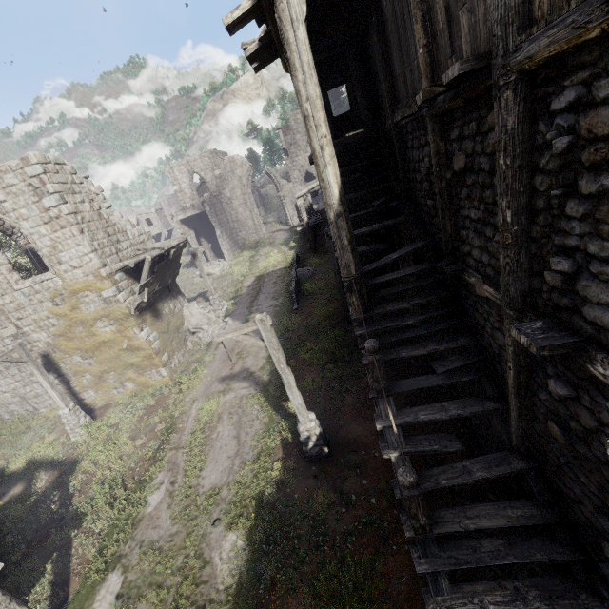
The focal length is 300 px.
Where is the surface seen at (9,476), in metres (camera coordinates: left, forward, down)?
(13.74, 14.16, 7.99)

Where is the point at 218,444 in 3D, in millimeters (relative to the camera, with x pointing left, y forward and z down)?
(3060, 10820, 4987)

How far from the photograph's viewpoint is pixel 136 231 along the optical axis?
56.4ft

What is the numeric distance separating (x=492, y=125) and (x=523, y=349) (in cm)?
294

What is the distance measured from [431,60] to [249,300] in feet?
60.0

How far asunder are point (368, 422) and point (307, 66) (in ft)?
30.4

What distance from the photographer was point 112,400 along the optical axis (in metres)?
16.1

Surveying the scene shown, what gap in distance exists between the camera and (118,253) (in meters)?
15.0

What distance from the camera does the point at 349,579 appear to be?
6.32 metres

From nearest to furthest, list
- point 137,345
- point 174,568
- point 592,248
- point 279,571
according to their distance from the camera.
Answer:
1. point 592,248
2. point 279,571
3. point 174,568
4. point 137,345

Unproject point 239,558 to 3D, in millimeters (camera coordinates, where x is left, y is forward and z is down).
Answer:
(1553, 7254, 6041)

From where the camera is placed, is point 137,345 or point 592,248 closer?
point 592,248

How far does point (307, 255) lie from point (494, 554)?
902 inches

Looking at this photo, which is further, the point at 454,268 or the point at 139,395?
the point at 139,395

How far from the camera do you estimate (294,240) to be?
31.5 meters

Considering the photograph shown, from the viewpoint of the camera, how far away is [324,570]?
6246mm

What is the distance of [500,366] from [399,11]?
6.79m

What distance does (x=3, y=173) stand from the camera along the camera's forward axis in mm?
11938

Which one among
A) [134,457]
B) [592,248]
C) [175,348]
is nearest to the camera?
[592,248]

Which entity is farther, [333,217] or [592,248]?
[333,217]

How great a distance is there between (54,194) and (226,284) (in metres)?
15.1

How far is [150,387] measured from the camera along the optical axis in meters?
15.9

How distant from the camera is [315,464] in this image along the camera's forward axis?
29.6 feet
